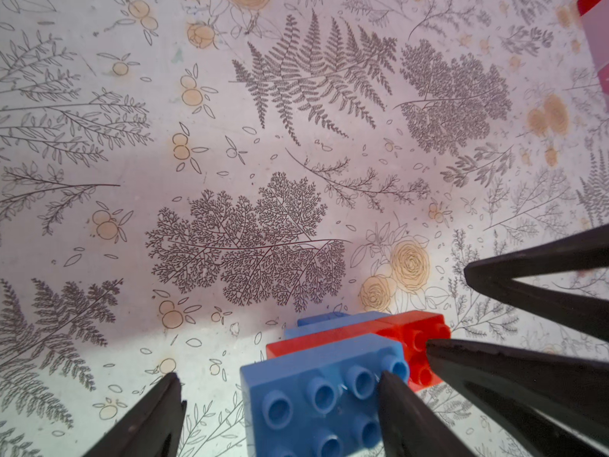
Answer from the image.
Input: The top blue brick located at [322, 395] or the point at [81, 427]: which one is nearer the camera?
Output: Going with the top blue brick located at [322, 395].
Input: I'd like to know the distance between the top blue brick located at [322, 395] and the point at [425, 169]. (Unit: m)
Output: Somewhere around 0.211 metres.
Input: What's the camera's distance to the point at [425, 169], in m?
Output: I'd say 0.239 metres.
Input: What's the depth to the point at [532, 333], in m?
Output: About 0.265 metres.
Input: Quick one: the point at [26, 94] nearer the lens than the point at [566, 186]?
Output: yes
